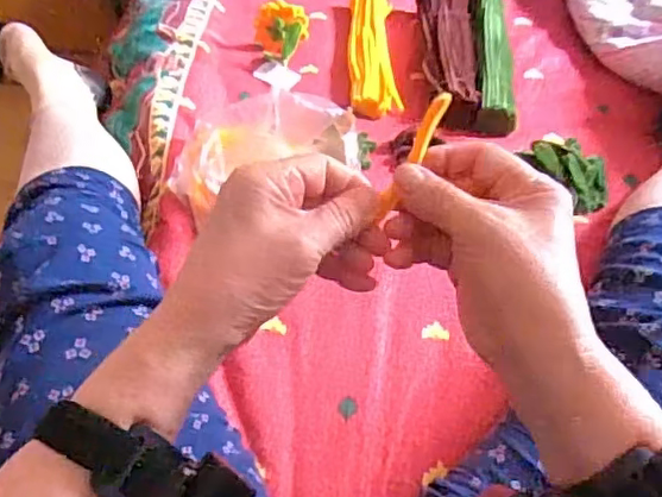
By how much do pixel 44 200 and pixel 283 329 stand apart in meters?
0.260

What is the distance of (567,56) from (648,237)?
0.433m

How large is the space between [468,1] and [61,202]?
0.675m

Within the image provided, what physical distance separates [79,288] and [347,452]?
0.266 m

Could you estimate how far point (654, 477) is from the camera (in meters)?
0.276

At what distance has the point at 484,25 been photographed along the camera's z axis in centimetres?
96.4

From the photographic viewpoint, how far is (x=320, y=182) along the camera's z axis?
0.349 metres

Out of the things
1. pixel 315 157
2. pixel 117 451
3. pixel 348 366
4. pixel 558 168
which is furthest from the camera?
pixel 558 168

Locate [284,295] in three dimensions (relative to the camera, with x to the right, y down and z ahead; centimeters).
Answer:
(-2.2, 2.2, 31.5)

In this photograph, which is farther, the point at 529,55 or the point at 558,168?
the point at 529,55

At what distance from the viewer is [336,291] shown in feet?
2.308

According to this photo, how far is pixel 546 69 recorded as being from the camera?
3.203ft

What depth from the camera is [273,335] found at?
652mm

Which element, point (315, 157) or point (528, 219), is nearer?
point (528, 219)

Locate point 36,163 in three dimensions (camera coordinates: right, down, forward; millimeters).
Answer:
(-336, -96, 751)

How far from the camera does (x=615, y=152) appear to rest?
84.6 cm

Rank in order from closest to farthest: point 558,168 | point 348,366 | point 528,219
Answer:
point 528,219
point 348,366
point 558,168

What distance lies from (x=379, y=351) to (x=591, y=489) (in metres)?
0.368

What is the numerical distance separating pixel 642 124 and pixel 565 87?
0.116 metres

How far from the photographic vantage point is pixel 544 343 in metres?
0.300

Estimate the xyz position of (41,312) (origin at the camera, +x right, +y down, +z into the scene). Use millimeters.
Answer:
(-232, 51, 522)

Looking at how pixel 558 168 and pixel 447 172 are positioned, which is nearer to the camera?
pixel 447 172

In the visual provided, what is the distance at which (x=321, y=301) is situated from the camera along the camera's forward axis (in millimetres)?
694
